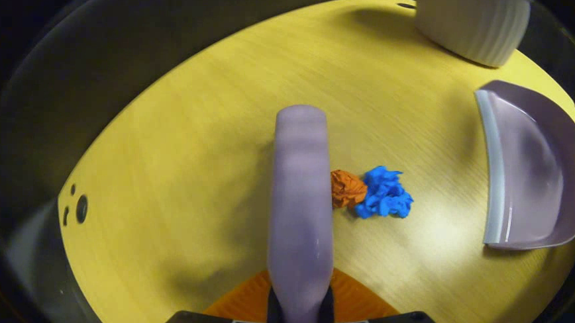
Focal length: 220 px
What's the distance from my viewpoint to the pale lilac plastic broom located at (300,196)?
A: 0.157 metres
B: 0.111 metres
Answer:
B
What's the distance from my viewpoint to the yellow wood-grain bench located at (192,164)?
A: 0.205 metres
B: 0.096 metres
Answer:
A
What's the distance from my viewpoint to the crumpled orange paper wad located at (346,187)?
A: 0.149 metres
B: 0.077 metres
C: 0.040 metres
Answer:
A
What's the distance from my viewpoint to the crumpled blue paper wad located at (383,194)?
A: 0.142 metres
B: 0.274 metres
C: 0.073 metres
Answer:
A
What's the distance from my viewpoint to the spot at (420,304)?
A: 0.107 metres
B: 0.028 metres
C: 0.055 metres
Answer:
A
What's the distance from my viewpoint to the spot at (320,275)?
A: 0.092 metres
B: 0.042 metres
Answer:
A
distance camera the spot at (326,222)
A: 0.167 metres
B: 0.106 metres
Answer:
B
Which of the spot at (352,167) and the spot at (269,106) is at the front, depth-wise?
A: the spot at (269,106)
B: the spot at (352,167)
Answer:
B
